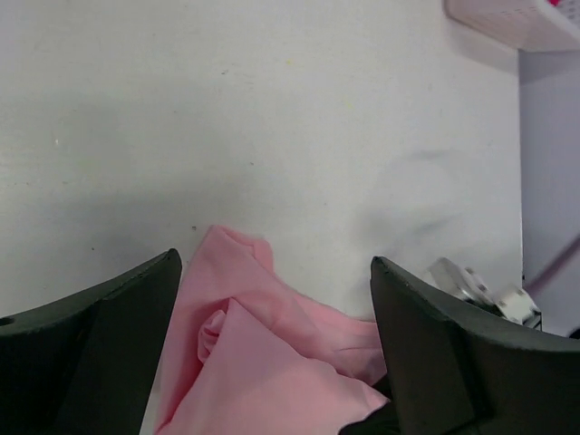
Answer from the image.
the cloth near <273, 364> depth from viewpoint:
23.3 centimetres
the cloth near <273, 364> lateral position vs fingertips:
left 0.4 centimetres
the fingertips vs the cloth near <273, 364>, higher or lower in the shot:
higher
